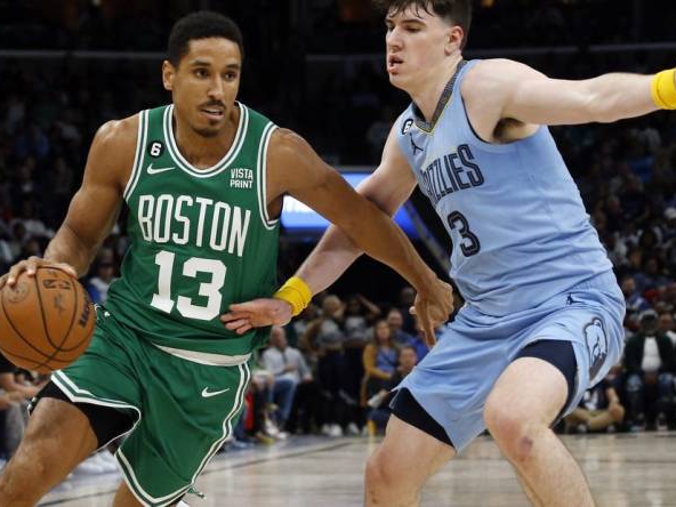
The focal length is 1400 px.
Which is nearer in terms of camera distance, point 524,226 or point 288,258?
point 524,226

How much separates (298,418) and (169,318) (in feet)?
40.3

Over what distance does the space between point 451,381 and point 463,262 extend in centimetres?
43

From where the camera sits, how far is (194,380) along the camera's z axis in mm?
5144

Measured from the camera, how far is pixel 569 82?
437 centimetres

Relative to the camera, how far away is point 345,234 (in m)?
5.51

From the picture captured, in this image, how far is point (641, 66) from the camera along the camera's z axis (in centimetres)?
2447

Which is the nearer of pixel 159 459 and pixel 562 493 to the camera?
pixel 562 493

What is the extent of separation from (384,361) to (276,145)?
37.9 ft

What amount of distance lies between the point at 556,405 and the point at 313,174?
1.44 meters

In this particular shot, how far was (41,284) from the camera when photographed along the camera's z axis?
4.74 metres

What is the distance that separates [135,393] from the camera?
197 inches

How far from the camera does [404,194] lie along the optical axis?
5463 mm

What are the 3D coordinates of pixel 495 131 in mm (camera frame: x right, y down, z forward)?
(533, -413, 4763)

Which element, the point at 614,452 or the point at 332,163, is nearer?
the point at 614,452

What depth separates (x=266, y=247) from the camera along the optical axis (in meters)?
5.30

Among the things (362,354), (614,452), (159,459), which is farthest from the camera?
(362,354)

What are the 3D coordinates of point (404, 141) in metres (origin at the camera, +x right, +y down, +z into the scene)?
(0.25, -0.41, 5.16)

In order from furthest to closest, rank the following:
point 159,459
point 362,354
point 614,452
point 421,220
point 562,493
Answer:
point 421,220 → point 362,354 → point 614,452 → point 159,459 → point 562,493

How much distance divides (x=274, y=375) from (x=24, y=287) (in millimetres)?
11669

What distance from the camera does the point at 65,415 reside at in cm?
482

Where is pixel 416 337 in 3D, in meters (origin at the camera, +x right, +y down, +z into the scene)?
(0.95, 1.02, 17.09)

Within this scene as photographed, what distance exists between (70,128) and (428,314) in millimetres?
17924
